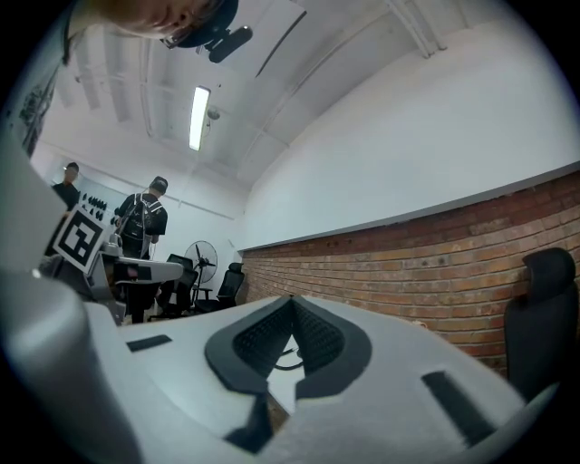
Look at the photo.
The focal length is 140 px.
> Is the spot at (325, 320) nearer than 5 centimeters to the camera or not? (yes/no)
No
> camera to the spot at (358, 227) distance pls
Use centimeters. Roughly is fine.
78 centimeters
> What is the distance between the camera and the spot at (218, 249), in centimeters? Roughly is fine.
276 centimeters
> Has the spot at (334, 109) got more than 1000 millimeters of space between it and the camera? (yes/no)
Yes
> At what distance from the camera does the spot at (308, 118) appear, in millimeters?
1617 millimeters
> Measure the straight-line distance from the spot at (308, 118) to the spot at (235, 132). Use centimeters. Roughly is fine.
130 centimeters
